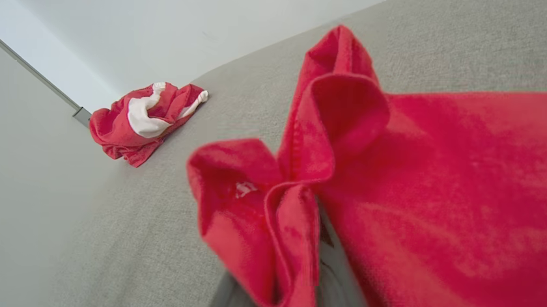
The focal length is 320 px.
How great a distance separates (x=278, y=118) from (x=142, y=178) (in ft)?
0.717

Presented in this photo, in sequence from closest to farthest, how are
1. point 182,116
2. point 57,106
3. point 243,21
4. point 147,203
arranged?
point 147,203 < point 182,116 < point 243,21 < point 57,106

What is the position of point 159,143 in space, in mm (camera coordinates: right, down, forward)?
(-146, -12, 433)

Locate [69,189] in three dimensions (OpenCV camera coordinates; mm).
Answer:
(-704, 127, 1160)

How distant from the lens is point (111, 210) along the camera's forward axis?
1.349 ft

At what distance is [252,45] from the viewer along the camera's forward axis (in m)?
0.749

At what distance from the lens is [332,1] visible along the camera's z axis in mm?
593

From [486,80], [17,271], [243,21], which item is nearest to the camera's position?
[486,80]

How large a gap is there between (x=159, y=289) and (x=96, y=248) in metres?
0.179

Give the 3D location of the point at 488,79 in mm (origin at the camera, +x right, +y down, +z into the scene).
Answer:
(112, -39, 163)

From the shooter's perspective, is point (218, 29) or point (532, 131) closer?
point (532, 131)

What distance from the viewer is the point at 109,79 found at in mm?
1129

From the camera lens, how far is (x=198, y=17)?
763 millimetres

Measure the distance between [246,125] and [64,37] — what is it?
1026 millimetres

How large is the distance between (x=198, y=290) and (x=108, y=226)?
0.771 ft

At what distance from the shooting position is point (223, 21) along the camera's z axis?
741 millimetres

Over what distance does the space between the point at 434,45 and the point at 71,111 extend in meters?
1.359

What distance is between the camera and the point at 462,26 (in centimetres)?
21.1

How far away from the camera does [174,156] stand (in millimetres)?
373

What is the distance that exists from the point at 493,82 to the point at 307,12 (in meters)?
0.526

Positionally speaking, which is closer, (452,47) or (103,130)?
(452,47)

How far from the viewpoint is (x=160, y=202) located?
317 millimetres

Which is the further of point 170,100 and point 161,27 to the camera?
point 161,27
